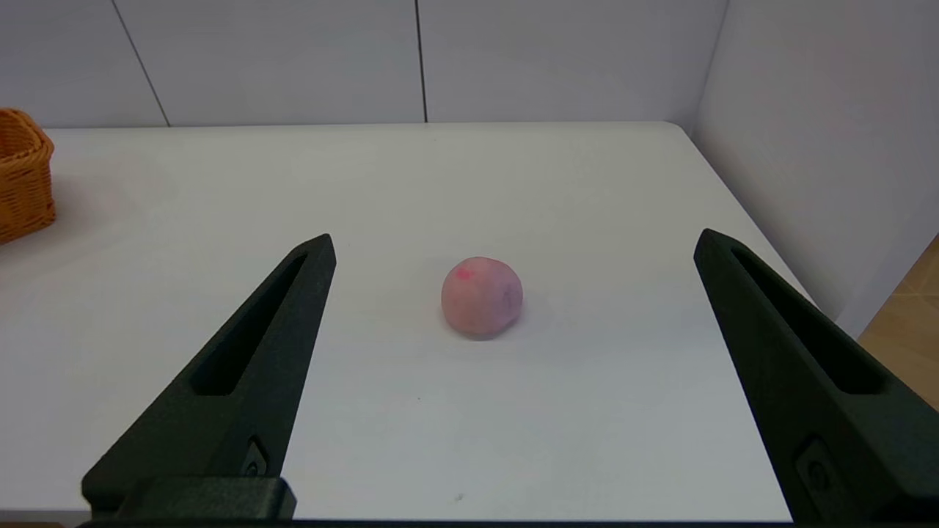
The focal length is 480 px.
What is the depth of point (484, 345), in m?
0.340
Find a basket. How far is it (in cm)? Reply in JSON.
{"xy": [22, 176], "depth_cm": 43.5}
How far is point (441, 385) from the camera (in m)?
0.313
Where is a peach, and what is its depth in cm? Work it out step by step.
Pixel: (481, 297)
Endpoints: (441, 298), (523, 298)
Span in pixels = 523 - 441 = 82 px
True span ≈ 5.8 cm
Depth = focal length * true span / span in pixels = 480 * 5.8 / 82 = 34.0 cm
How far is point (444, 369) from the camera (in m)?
0.323
